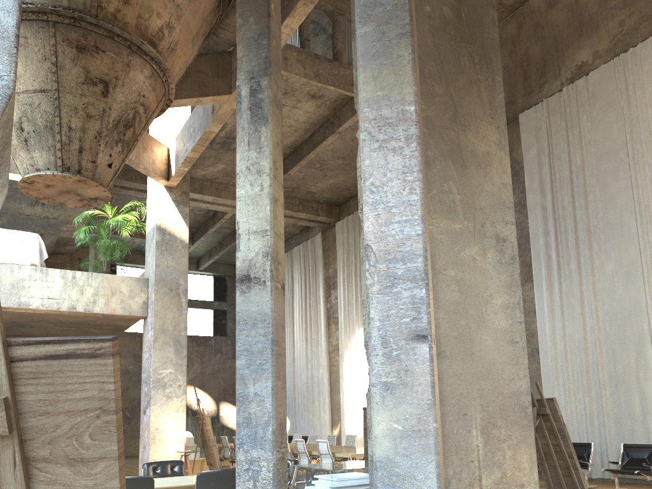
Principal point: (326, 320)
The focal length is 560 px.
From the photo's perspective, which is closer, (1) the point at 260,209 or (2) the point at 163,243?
(1) the point at 260,209

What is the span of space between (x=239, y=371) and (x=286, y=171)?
1360cm

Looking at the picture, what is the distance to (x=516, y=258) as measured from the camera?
441 centimetres

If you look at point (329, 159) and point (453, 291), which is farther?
point (329, 159)

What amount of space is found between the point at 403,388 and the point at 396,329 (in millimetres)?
299

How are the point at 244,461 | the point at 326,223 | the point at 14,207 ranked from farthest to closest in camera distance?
the point at 326,223
the point at 14,207
the point at 244,461

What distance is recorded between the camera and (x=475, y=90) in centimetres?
450

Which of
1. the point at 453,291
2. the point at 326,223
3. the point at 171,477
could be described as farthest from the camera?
the point at 326,223

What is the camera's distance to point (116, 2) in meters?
4.94

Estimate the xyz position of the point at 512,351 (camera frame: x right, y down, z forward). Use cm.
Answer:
(141, 23, 421)

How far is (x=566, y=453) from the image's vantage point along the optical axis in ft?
14.3

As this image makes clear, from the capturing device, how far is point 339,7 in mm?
13116

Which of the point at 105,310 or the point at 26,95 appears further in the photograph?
the point at 105,310

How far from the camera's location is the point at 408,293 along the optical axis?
9.42 ft

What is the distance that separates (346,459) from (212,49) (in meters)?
9.36

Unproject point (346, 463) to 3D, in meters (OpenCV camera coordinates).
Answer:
(0.88, 6.28, 24.46)

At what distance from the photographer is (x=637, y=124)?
11142 mm

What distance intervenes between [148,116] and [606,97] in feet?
33.4

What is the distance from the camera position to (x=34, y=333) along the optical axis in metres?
14.9

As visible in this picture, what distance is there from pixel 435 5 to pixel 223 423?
81.6ft

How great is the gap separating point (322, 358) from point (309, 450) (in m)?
9.37

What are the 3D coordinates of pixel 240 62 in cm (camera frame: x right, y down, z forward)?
(-75, -227, 493)

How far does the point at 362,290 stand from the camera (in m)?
4.35
